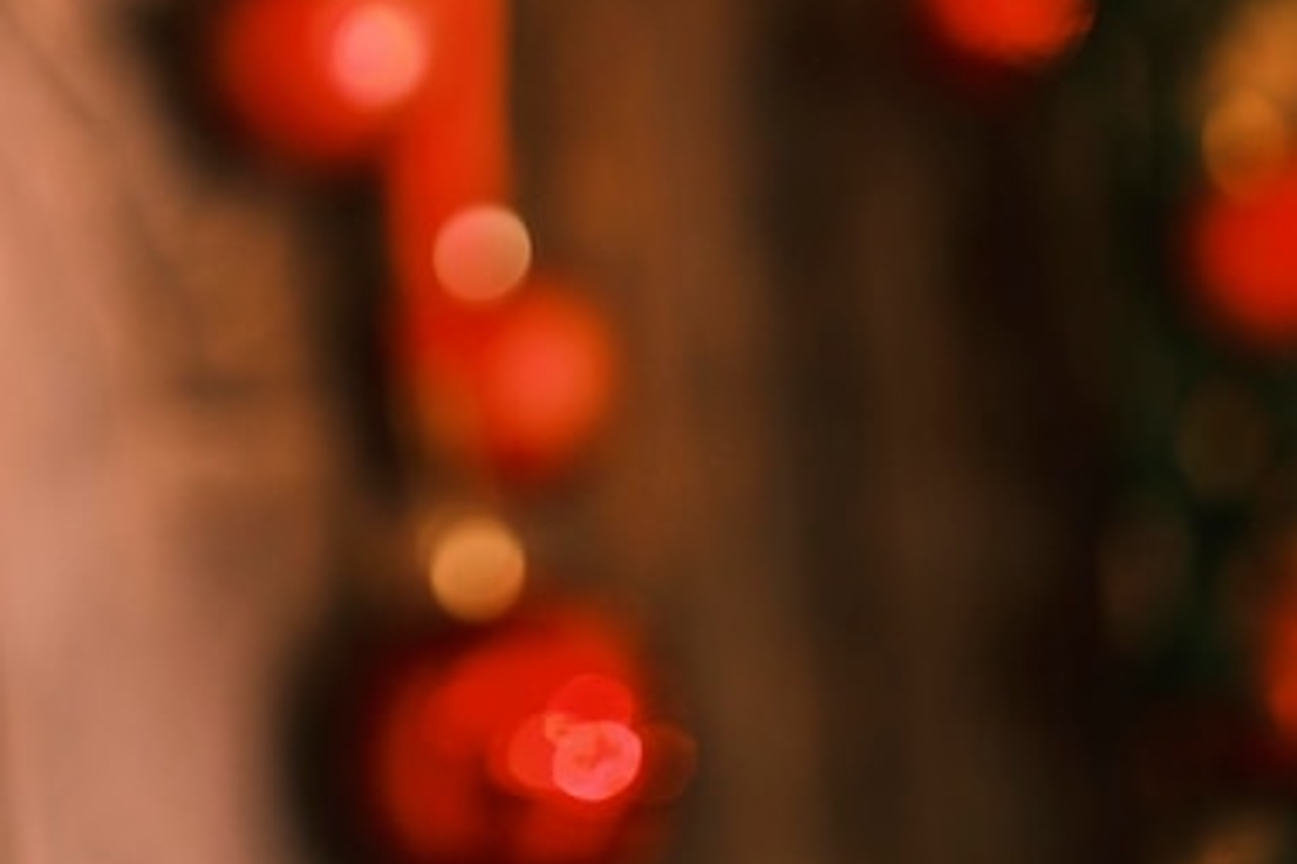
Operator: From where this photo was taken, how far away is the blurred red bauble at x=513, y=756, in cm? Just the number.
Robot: 81.1
